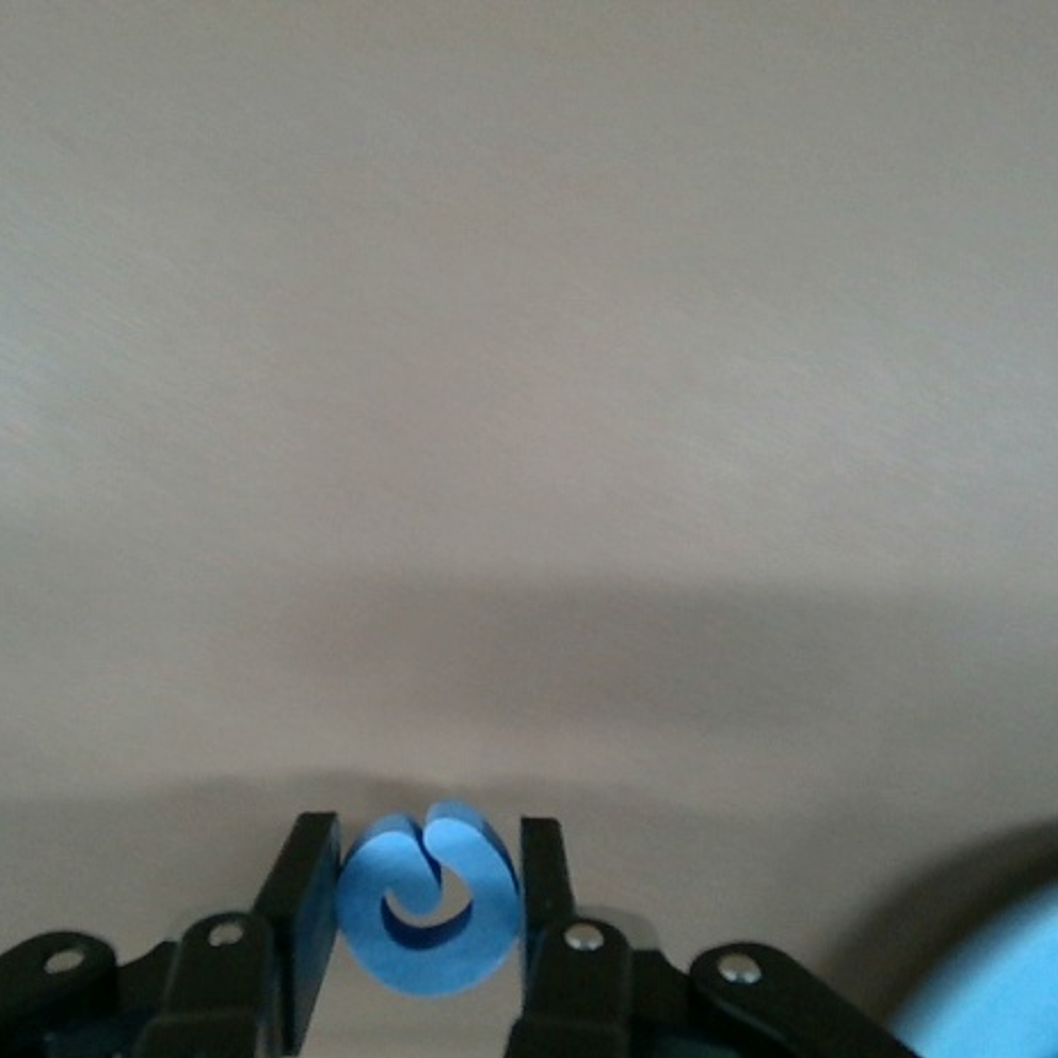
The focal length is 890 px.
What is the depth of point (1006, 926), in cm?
21.0
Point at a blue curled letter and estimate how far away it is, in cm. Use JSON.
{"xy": [426, 960], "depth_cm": 15.0}
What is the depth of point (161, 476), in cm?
18.3
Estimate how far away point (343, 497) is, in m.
0.19
